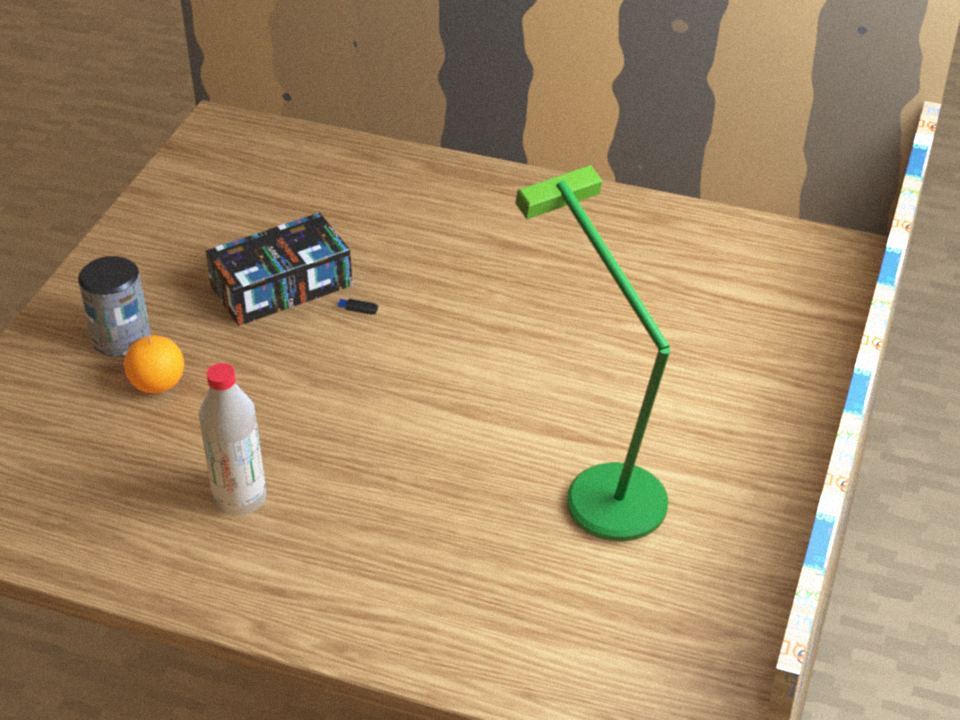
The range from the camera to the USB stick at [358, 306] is 2.1 metres.
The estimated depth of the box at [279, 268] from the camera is 2.1 metres.
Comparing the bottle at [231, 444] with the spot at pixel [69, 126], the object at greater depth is the spot at pixel [69, 126].
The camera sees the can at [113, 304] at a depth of 2.0 metres.
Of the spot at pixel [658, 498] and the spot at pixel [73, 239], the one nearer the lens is the spot at pixel [658, 498].
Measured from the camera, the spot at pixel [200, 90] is 2.5 metres away.
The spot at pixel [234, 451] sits 1.8 metres from the camera.
